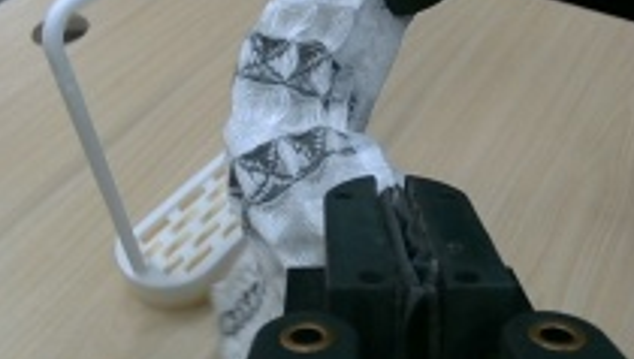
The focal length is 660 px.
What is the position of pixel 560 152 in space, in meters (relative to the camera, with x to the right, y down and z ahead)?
(0.168, -0.019, 0.446)

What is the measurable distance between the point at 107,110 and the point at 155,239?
0.488 feet

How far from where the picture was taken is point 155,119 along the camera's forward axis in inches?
19.22

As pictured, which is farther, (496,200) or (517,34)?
(517,34)

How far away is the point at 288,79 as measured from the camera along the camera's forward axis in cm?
15.5

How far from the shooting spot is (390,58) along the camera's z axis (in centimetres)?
16.9

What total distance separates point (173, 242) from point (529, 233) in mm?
217

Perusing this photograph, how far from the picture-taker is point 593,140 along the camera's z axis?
17.81 inches

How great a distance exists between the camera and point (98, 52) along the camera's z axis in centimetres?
54.9

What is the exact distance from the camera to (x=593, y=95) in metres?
0.485

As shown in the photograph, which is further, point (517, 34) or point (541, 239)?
point (517, 34)

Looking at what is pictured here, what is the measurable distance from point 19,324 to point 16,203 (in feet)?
0.317

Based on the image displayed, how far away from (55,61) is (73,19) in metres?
0.370

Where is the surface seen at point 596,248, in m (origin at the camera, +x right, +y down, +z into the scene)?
(0.169, 0.042, 0.390)

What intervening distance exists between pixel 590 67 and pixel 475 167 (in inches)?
5.87

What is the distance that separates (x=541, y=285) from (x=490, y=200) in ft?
0.224

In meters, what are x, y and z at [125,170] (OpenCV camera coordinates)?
(-0.131, -0.006, 0.454)

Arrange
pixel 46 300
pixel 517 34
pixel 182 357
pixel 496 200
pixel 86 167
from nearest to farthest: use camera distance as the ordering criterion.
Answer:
pixel 182 357
pixel 46 300
pixel 496 200
pixel 86 167
pixel 517 34

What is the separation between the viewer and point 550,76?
1.644 ft

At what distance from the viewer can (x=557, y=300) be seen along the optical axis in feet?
1.203

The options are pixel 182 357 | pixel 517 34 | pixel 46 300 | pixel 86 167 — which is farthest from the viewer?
pixel 517 34

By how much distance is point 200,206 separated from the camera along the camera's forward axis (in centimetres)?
41.2

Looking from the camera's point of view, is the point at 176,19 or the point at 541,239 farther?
the point at 176,19
